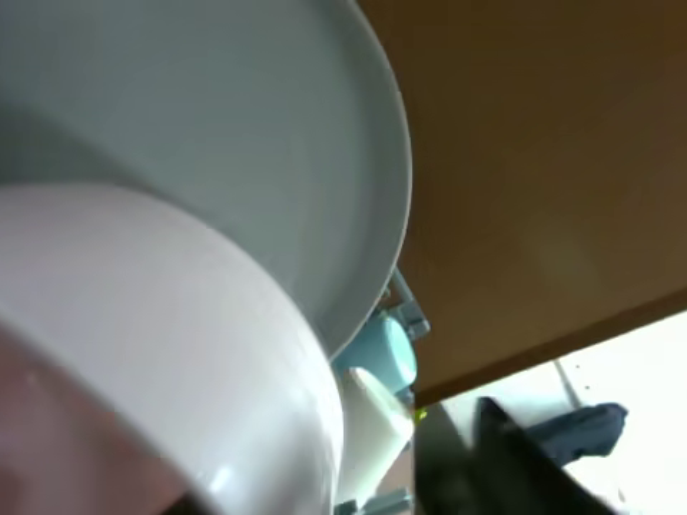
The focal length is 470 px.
Pixel (69, 160) has a depth from the camera of 17.0 cm.
Looking at pixel (679, 479) and pixel (511, 162), what sits nearer the lens is pixel (511, 162).
The estimated distance from pixel (57, 85) to pixel (69, 160) is 2.5 cm.
Pixel (630, 355) sits 235.2 cm from the camera.
The actual distance between pixel (679, 479) and pixel (17, 108) is close to 324.3 cm.
A string stretched from pixel (630, 355) to pixel (657, 172) would measure 226.3 cm.
